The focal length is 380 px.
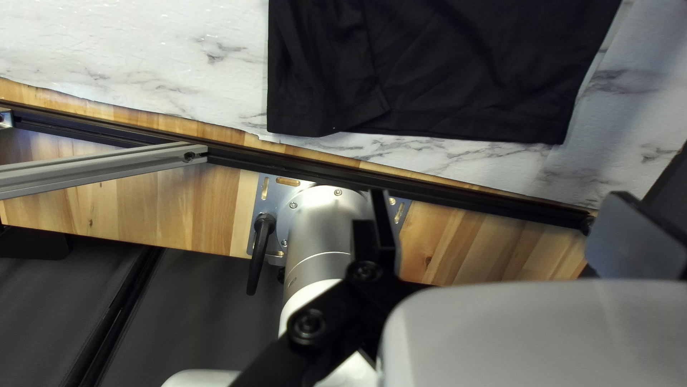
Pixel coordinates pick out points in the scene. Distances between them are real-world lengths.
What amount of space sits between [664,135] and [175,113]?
1.807ft

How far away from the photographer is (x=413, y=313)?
0.07 metres

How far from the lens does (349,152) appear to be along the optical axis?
0.43 m

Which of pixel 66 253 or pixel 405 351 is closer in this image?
pixel 405 351

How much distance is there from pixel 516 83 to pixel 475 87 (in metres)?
0.04

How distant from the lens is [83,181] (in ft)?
1.05

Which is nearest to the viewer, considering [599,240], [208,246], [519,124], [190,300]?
[599,240]

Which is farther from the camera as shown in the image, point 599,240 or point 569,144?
point 569,144

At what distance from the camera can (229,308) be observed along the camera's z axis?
0.81 metres

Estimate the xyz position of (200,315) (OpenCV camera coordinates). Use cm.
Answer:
(-27.7, 25.1, 79.0)

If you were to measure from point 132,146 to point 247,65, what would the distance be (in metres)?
0.15

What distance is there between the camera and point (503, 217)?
491mm

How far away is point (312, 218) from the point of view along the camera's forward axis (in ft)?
1.32

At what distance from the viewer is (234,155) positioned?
0.41 m

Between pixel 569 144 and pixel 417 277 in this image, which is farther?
pixel 417 277

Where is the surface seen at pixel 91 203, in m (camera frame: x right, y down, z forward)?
(-0.286, 0.009, 0.448)

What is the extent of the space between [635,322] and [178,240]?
0.48m

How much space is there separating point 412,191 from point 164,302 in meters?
0.62

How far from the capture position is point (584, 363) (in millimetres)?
63

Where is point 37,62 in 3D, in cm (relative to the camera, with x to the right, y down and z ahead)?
(-28.3, -12.7, 36.1)

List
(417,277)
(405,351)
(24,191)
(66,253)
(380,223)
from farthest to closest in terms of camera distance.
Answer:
(66,253) → (417,277) → (24,191) → (380,223) → (405,351)

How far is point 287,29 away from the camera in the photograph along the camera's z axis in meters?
0.35

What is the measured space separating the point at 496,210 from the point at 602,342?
426 mm
